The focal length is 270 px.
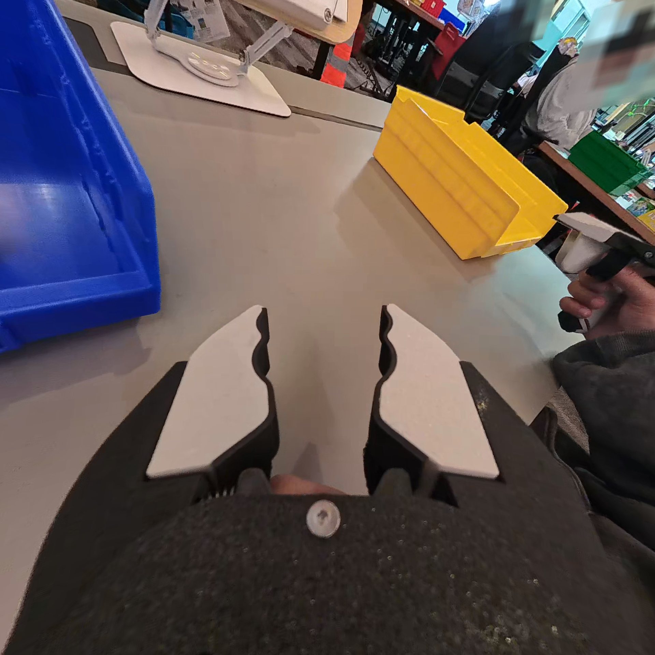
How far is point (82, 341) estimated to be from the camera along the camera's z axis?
0.556 feet

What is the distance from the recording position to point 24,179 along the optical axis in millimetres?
210

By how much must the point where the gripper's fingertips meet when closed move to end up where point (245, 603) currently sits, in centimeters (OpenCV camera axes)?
(-1.1, 5.0, -10.3)

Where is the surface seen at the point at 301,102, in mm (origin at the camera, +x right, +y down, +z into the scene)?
(-49, -419, 511)

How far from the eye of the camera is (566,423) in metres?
0.322

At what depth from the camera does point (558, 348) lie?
406 mm

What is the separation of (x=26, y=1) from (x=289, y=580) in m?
0.406

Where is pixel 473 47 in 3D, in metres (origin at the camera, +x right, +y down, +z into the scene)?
(1.149, -2.202, 2.159)

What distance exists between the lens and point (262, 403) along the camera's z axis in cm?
7.6

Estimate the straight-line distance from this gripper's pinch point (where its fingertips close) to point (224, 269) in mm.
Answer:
139

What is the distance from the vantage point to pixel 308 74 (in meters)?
2.611

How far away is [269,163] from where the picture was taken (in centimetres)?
36.1

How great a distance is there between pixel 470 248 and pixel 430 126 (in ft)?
0.615

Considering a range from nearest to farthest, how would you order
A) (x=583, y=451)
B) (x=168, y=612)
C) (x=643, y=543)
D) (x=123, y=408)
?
1. (x=168, y=612)
2. (x=123, y=408)
3. (x=643, y=543)
4. (x=583, y=451)

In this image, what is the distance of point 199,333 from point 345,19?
1.560 feet

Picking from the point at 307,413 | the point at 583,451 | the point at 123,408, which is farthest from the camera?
the point at 583,451

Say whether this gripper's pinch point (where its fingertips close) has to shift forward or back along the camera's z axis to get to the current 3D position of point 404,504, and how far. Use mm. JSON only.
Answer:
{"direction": "back", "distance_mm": 92}

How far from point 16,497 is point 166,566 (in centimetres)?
15.0

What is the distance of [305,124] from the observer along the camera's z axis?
1.538 ft

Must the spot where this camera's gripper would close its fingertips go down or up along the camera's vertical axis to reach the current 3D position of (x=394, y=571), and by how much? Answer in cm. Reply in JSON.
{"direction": "down", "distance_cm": 4.8}

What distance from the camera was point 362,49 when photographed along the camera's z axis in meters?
4.186

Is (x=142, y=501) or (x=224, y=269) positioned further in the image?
(x=224, y=269)

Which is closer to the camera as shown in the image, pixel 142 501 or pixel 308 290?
pixel 142 501

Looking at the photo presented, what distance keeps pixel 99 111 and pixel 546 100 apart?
2.270 metres

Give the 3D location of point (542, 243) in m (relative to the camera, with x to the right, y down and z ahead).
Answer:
(1.229, -0.481, 1.572)

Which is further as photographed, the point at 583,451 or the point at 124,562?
the point at 583,451

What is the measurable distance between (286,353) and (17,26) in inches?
13.58
